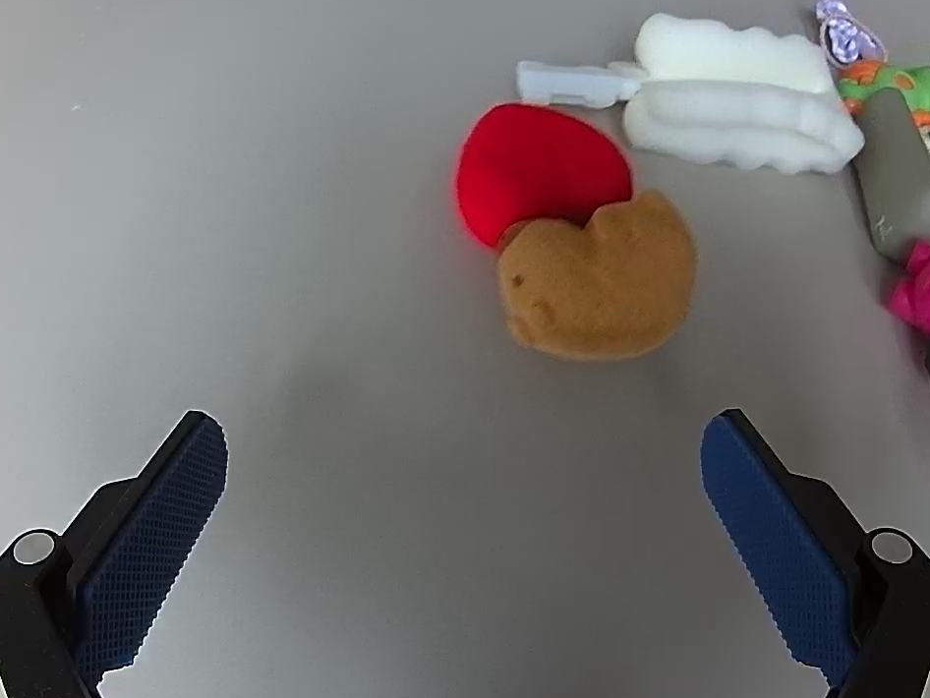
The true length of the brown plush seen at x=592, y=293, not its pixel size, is 2 inches.
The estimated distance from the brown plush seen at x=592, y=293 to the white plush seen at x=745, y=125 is 4 inches.
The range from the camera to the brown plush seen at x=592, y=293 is 5 inches.
